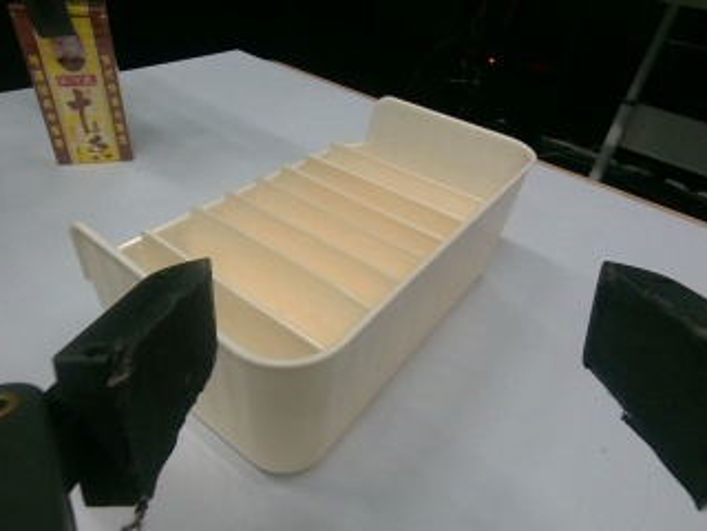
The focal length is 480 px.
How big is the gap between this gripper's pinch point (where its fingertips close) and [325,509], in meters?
0.136

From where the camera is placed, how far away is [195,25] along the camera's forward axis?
100.1 cm

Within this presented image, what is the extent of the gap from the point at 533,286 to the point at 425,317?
0.132 m

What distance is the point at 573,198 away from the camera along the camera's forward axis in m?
0.454

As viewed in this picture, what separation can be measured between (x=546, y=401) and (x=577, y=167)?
6.071ft

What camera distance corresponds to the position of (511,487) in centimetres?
22.1

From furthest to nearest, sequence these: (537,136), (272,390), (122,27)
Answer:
(537,136)
(122,27)
(272,390)

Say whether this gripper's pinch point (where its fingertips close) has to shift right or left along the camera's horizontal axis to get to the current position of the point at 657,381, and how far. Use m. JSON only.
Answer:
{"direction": "right", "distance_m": 0.040}

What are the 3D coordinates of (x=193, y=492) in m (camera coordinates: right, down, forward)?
(-0.068, 0.096, 0.204)

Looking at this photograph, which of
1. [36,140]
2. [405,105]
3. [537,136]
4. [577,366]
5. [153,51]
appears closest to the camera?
[577,366]

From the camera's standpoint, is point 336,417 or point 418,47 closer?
point 336,417

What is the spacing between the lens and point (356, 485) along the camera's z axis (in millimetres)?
214

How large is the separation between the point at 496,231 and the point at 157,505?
9.04 inches

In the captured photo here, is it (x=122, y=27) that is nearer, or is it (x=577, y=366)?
(x=577, y=366)

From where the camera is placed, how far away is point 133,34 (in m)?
0.888

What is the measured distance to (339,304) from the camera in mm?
239

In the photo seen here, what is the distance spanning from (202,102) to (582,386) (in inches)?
18.51

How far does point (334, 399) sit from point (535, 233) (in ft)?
0.920

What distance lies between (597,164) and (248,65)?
143.9cm

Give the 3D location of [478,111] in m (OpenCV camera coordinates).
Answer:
(0.545, -0.671, 2.095)

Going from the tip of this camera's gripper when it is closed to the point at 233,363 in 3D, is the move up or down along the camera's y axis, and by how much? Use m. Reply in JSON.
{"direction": "down", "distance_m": 0.025}

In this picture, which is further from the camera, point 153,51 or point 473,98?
point 473,98

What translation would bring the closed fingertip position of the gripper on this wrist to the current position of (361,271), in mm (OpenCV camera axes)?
(-5, -3, 145)

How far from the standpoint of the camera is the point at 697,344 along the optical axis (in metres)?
0.068

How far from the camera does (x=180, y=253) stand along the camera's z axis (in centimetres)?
23.9

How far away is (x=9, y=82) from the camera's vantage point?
26.81 inches

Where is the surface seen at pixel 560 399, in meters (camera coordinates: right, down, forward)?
(0.114, 0.074, 0.264)
